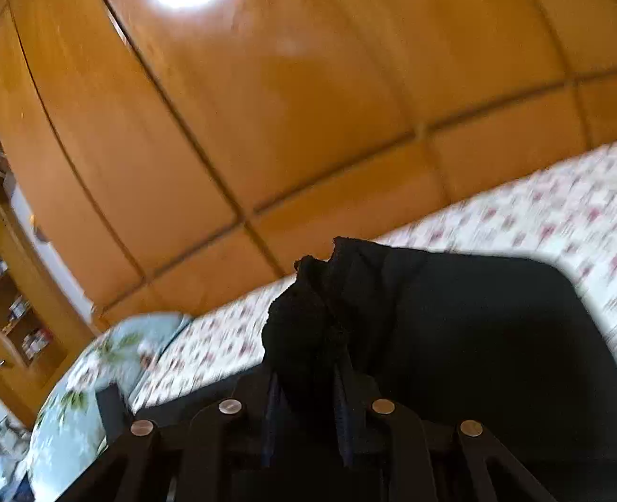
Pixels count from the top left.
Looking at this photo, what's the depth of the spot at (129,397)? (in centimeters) Looks like 47.9 cm.
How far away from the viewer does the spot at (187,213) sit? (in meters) I'd estimate 0.594 m.
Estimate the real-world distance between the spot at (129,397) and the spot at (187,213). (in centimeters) approx 42.8 cm
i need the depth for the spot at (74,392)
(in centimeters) Approximately 43.8 cm.
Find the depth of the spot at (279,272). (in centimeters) 62.4 cm, roughly.
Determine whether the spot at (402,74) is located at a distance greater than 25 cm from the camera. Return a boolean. true
